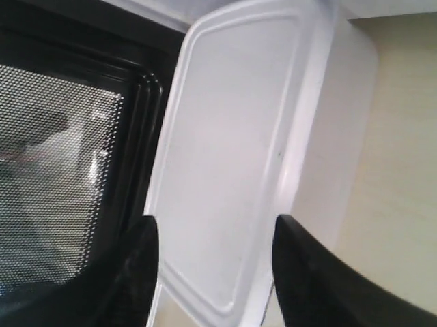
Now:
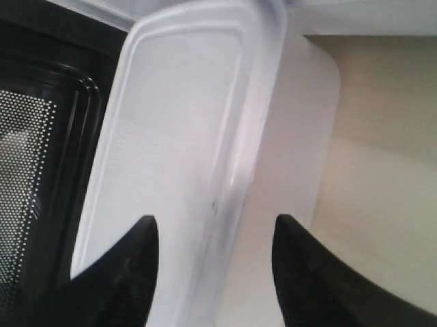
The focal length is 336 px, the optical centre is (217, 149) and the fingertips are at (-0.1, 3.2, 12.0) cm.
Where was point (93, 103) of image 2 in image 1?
[153, 95]
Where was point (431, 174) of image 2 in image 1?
out of view
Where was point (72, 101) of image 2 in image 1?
[135, 94]
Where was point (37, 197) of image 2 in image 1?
[104, 191]
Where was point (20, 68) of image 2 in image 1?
[92, 63]
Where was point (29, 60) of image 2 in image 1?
[100, 57]
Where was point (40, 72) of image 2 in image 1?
[107, 67]
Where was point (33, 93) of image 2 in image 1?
[101, 86]
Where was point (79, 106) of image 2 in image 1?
[141, 99]
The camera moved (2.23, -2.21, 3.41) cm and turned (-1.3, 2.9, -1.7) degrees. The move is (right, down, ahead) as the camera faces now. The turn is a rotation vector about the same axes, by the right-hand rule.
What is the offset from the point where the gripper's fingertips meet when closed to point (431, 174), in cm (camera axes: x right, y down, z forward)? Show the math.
Match in image 1: out of view, so can't triangulate
Depth by eye ≈ 13.0 cm
Right of the camera = (x − centre x) × depth ÷ focal length = (431 − 217) × 13.0 ÷ 336 = 8.3 cm
Down from the camera = (y − centre y) × depth ÷ focal length = (174 − 149) × 13.0 ÷ 336 = 1.0 cm
From the fingertips = (right, down, depth) − fingertips = (8.3, 1.0, 13.0) − (-0.1, 3.2, 12.0) = (8.4, -2.2, 1.0) cm
Would closing now pinch that exact spot? no
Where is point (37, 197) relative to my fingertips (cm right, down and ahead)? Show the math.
Match in image 1: (104, 191)
Lens distortion: small
With the camera's turn undone = (104, 191) rotated by (1.3, -2.9, 1.7) degrees = (84, 180)
Shift in x = 84 − 37 = 47 px
Pixels from centre = 84 − 217 = -133 px
Depth = (focal length × move right − pixels from centre × move ahead) ÷ shift = (336 × 2.23 − (-133) × 3.41) ÷ 47 = (749.28 − (-453.53)) ÷ 47 = 1202.81 ÷ 47 = 25.6 cm
Right of the camera ≈ -13.6 cm
Down from the camera ≈ 3.7 cm
From the fingertips = (right, down, depth) − fingertips = (-13.6, 3.7, 25.6) − (-0.1, 3.2, 12.0) = (-13.5, 0.5, 13.6) cm
Would closing now pinch that exact spot? no
